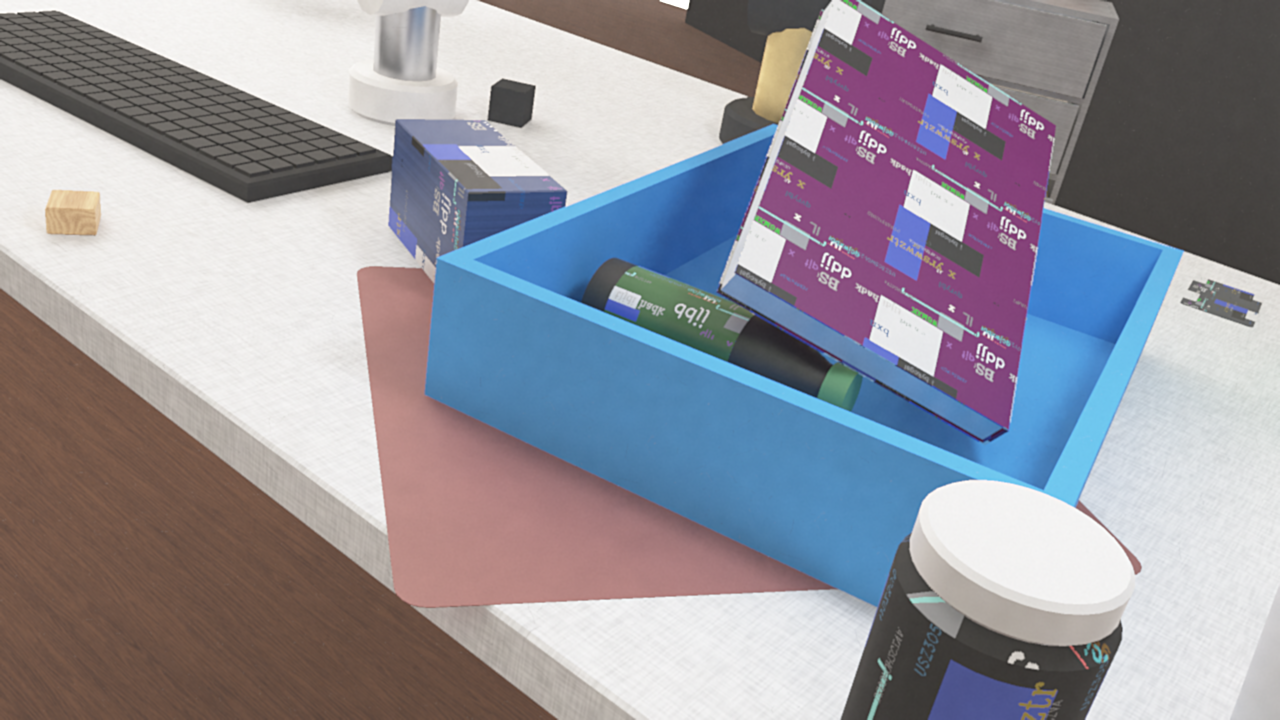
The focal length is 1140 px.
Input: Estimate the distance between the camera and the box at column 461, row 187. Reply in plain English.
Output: The camera sees the box at column 461, row 187 at a depth of 635 millimetres.
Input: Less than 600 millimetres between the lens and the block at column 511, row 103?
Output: no
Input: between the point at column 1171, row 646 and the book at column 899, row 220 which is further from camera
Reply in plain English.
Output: Measured from the camera, the farther of the point at column 1171, row 646 and the book at column 899, row 220 is the book at column 899, row 220.
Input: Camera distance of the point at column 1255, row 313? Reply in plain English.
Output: The photo places the point at column 1255, row 313 at a depth of 889 millimetres.
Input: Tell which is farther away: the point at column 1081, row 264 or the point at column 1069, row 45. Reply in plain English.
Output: Of the point at column 1081, row 264 and the point at column 1069, row 45, the more remote from the camera is the point at column 1069, row 45.
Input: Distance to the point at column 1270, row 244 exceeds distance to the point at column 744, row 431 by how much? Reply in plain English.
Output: How much farther the point at column 1270, row 244 is than the point at column 744, row 431 from the camera: 2597 millimetres.
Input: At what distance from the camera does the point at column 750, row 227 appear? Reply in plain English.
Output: The estimated depth of the point at column 750, row 227 from the camera is 577 millimetres.
